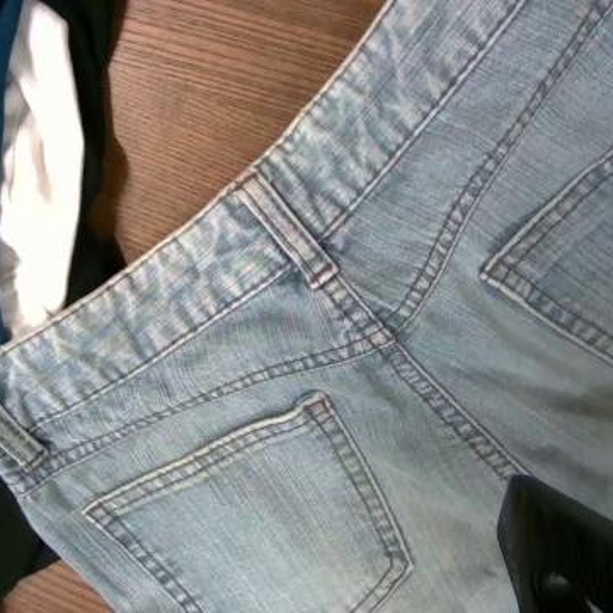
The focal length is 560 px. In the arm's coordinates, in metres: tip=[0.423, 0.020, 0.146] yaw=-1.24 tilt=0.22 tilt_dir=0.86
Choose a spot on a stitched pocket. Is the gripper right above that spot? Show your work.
Stitched pocket: pixel (257, 528)
Going straight down, the gripper lands at: (276, 292)
Gap right in the picture: about -0.006 m
Gap up in the picture: about -0.125 m
Picture right, in the arm's axes = (cos(yaw), sin(yaw)) = (cos(-1.24), sin(-1.24)) = (0.325, -0.946)
Picture up, in the arm's axes = (-sin(yaw), cos(yaw)) = (0.946, 0.325)
Move = gap right * picture right + gap up * picture up = -0.006 * (0.325, -0.946) + (-0.125) * (0.946, 0.325) = (-0.120, -0.035) m
New position = tip + move = (0.423, 0.020) + (-0.120, -0.035) = (0.303, -0.015) m
Length of the move = sqrt((-0.120)^2 + (-0.035)^2) = 0.125 m
Lined up (within 0.02 m)? 0.125 >= 0.02, so no
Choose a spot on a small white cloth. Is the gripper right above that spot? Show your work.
Small white cloth: pixel (41, 133)
Going straight down, the gripper lands at: (276, 292)
Gap right in the picture: about -0.092 m
Gap up in the picture: about 0.067 m
Picture right, in the arm's axes = (cos(yaw), sin(yaw)) = (cos(-1.24), sin(-1.24)) = (0.325, -0.946)
Picture up, in the arm's axes = (-sin(yaw), cos(yaw)) = (0.946, 0.325)
Move = gap right * picture right + gap up * picture up = -0.092 * (0.325, -0.946) + 0.067 * (0.946, 0.325) = (0.033, 0.109) m
New position = tip + move = (0.423, 0.020) + (0.033, 0.109) = (0.456, 0.129) m
Length of the move = sqrt(0.033^2 + 0.109^2) = 0.114 m
Lined up (within 0.02 m)? 0.114 >= 0.02, so no
